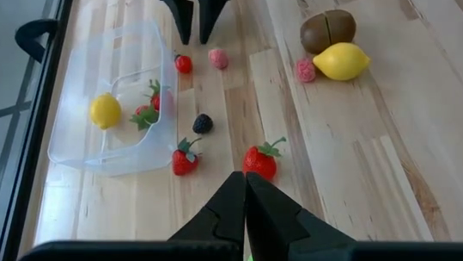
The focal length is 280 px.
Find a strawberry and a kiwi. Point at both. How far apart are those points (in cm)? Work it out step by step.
Strawberry: pixel (258, 162), depth ≈ 29.4 cm
Kiwi: pixel (327, 30), depth ≈ 32.8 cm
Gap in the image plane ≈ 17.5 cm
Depth gap = 32.8 - 29.4 = 3.4 cm
Straight-line distance = sqrt(gap in the image plane^2 + depth gap^2) = sqrt(17.5^2 + 3.4^2) = 17.8 cm
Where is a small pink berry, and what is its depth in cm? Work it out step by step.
Pixel: (304, 65)
Edges: (305, 59), (305, 82)
Size in the image = 82 - 59 = 23 px
Real size ≈ 2.9 cm
Distance from the camera = focal length * real size / size in the image = 280 * 2.9 / 23 = 35.3 cm
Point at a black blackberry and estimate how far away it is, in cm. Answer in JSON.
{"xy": [203, 123], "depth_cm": 34.9}
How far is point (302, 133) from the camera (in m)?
0.321
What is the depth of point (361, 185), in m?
0.280
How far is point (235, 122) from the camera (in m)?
0.354
